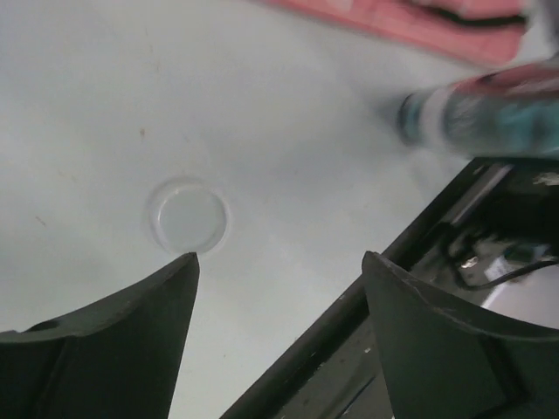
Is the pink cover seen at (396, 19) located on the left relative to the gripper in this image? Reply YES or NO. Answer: NO
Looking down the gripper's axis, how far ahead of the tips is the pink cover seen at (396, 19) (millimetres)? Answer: The pink cover seen at (396, 19) is 309 mm ahead.
